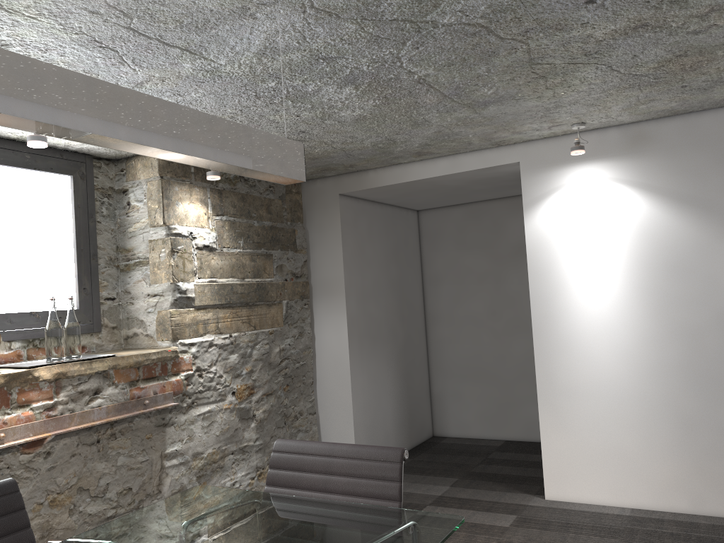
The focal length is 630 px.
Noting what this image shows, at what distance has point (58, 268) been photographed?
127 inches

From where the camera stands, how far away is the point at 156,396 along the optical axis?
10.5 feet

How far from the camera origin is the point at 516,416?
5.19m

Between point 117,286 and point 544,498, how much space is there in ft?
9.12

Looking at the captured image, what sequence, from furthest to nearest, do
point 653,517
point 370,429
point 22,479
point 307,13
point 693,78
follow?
point 370,429
point 653,517
point 693,78
point 22,479
point 307,13

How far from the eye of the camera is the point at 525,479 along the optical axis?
415 centimetres

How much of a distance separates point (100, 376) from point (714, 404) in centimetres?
311

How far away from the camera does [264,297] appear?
160 inches

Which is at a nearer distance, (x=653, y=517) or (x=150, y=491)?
(x=150, y=491)

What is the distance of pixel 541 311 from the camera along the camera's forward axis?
12.3 ft

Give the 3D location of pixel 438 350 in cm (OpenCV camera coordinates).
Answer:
(67, 70, 554)

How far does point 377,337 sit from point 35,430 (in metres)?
2.63

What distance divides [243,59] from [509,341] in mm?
3671

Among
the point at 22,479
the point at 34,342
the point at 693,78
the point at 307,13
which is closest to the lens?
the point at 307,13

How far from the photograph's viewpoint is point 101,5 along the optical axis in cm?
177

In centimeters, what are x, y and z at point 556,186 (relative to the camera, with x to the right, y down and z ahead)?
(115, -50, 371)

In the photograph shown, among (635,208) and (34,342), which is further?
(635,208)

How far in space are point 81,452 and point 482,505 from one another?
224cm

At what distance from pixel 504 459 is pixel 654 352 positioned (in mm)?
1640

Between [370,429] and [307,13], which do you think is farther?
[370,429]

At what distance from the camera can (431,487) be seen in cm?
411

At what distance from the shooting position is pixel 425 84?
8.62ft

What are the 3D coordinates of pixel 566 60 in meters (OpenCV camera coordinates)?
(0.80, -0.82, 2.45)
